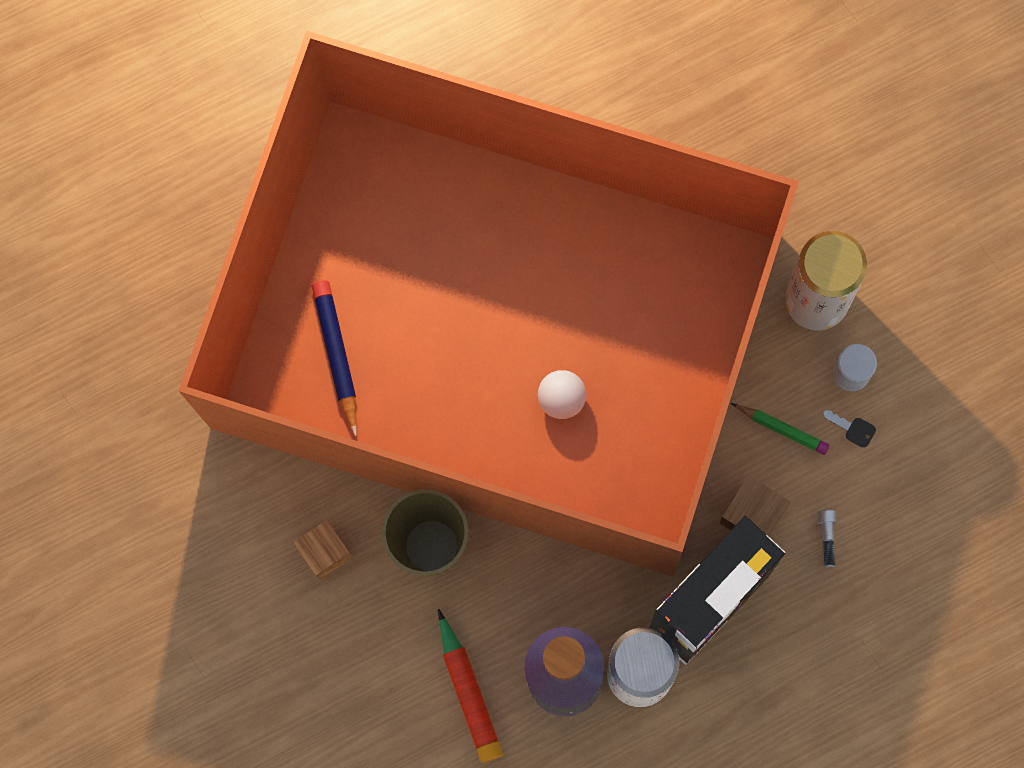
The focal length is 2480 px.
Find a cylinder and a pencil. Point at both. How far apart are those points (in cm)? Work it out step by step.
Cylinder: pixel (854, 367), depth ~ 200.0 cm
Pencil: pixel (784, 429), depth ~ 202.8 cm
Gap in the image plane ~ 7.4 cm
Depth gap = 202.8 - 200.0 = 2.8 cm
Distance = sqrt(gap in the image plane**2 + depth gap**2) = sqrt(7.4**2 + 2.8**2) = 7.9 cm
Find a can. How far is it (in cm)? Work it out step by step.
Location: (642, 666)
Edge pixels: (609, 658), (676, 675)
Span in pixels = sqrt((676 - 609)**2 + (675 - 658)**2) = 69 px
Real span ~ 5.2 cm
Depth = focal length * real span / span in pixels = 2480 * 5.2 / 69 = 186.9 cm
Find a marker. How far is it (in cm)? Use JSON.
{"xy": [335, 350], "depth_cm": 204.0}
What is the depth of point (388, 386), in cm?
204.9
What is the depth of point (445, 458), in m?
2.04
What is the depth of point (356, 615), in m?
2.02
